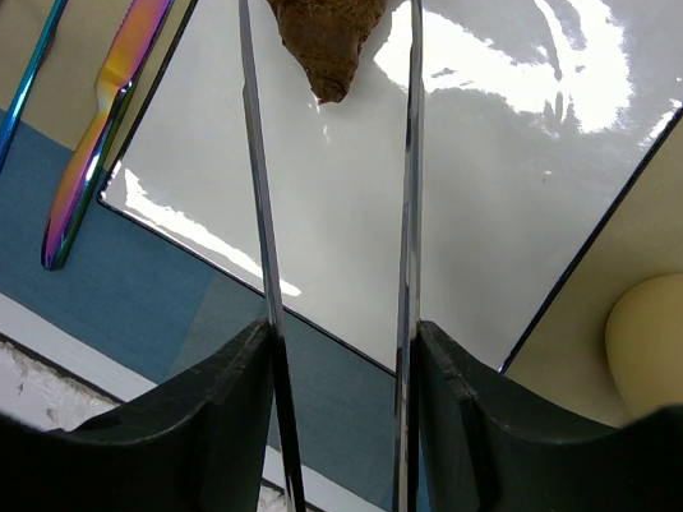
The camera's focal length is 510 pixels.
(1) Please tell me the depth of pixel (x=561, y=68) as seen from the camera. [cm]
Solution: 21.8 centimetres
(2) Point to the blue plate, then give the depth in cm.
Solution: I don't see the blue plate anywhere in the frame.
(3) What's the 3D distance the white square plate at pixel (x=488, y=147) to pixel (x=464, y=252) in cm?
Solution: 5.0 centimetres
